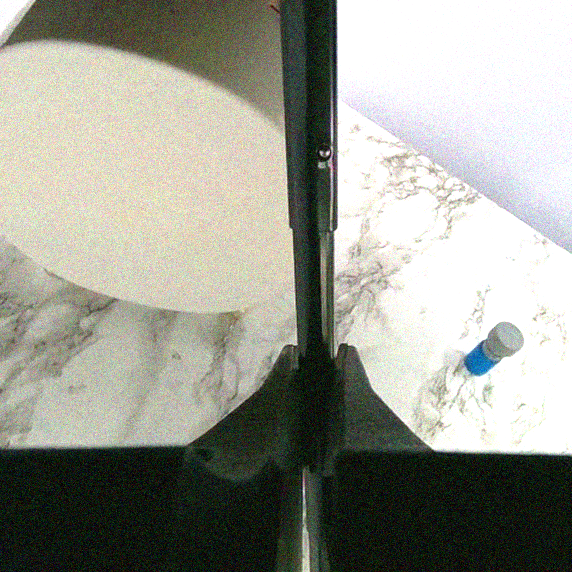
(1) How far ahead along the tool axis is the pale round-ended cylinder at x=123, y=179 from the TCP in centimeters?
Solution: 18.0 cm.
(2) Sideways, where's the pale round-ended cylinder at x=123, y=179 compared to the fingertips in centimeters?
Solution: Left by 13.2 cm.
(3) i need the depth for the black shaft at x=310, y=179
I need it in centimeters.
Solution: 9.3 cm.
